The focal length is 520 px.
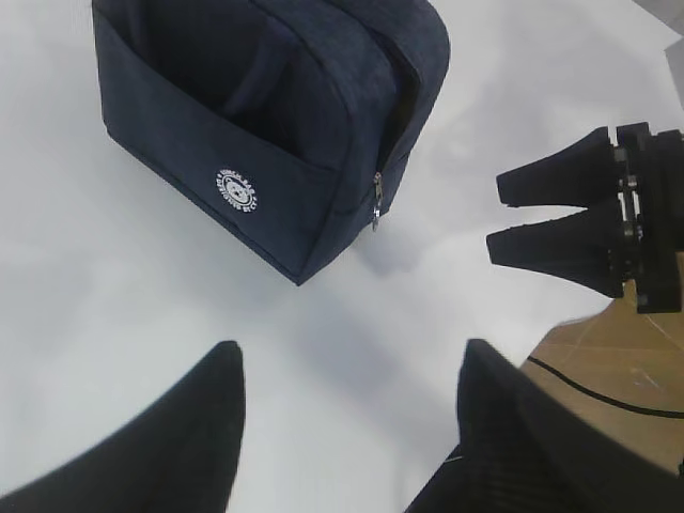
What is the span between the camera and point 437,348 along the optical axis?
1.342ft

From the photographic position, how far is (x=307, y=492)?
0.35 m

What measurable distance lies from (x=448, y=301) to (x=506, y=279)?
2.29 inches

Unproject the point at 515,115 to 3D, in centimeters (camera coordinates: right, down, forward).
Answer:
(17.6, -12.5, 53.5)

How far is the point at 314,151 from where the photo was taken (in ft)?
0.99

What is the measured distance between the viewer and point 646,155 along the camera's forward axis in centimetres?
24.7

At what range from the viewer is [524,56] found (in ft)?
1.89

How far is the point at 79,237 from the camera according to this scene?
1.318ft

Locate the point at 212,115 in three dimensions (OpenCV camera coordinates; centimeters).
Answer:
(-7.9, -7.5, 32.0)

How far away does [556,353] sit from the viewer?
42.5 centimetres

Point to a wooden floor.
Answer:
[609,363]

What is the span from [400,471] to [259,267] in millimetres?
180

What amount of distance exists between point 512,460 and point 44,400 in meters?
0.35

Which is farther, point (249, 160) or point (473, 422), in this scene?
point (249, 160)

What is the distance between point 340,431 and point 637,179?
0.25m

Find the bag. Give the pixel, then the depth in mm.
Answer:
[273,119], 304 mm

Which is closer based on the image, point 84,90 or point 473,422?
point 473,422

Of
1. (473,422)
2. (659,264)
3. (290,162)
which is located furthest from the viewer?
(290,162)

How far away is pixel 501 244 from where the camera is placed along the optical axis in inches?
11.19
